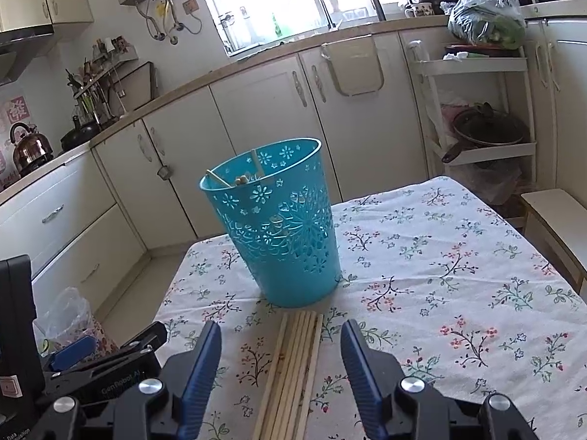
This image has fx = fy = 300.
[request] Would you say the teal cut-out basket is wider than 170 mm? Yes or no?
[reply] no
[request] Length of the teal cut-out basket (longest side)? A rough figure will do.
[reply] 189 mm
[request] What's the z-distance of the kettle at (34, 150) from the camera? A rough figure will do.
[reply] 1095 mm
